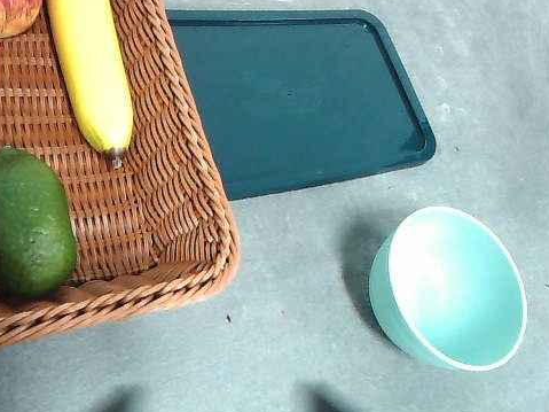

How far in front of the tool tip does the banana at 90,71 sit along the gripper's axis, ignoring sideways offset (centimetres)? around 24.7 centimeters
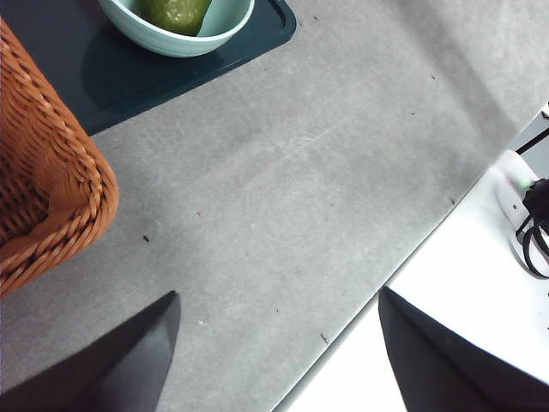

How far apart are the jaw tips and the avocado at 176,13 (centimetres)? around 26.1 centimeters
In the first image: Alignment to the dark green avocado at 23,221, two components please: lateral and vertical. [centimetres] left 10.5 centimeters, up 0.1 centimeters
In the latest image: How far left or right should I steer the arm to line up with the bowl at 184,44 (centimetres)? left 7.1 centimeters
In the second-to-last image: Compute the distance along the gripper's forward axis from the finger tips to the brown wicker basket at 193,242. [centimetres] around 19.9 centimeters
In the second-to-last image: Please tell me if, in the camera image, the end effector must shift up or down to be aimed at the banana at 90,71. up
